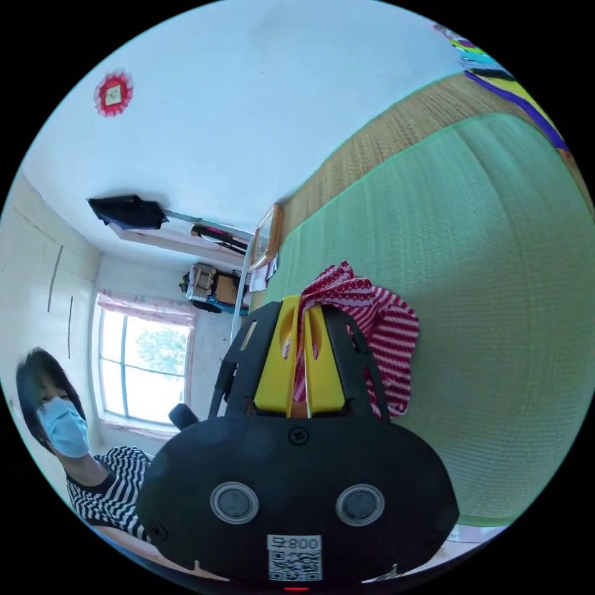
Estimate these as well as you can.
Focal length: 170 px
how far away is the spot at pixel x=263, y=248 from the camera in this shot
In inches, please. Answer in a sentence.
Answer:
The range from the camera to the spot at pixel x=263, y=248 is 50.6 inches.
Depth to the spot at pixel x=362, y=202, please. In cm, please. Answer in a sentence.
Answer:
The camera is separated from the spot at pixel x=362, y=202 by 54.4 centimetres.
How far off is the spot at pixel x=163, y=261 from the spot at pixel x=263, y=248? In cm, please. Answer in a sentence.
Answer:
The segment joining the spot at pixel x=263, y=248 and the spot at pixel x=163, y=261 has a length of 285.3 centimetres.
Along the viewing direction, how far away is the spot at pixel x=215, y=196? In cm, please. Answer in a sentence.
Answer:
The range from the camera to the spot at pixel x=215, y=196 is 114.7 centimetres.
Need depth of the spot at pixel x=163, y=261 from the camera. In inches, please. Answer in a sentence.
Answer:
The spot at pixel x=163, y=261 has a depth from the camera of 108.5 inches.
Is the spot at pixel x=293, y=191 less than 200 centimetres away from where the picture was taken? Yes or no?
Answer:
Yes
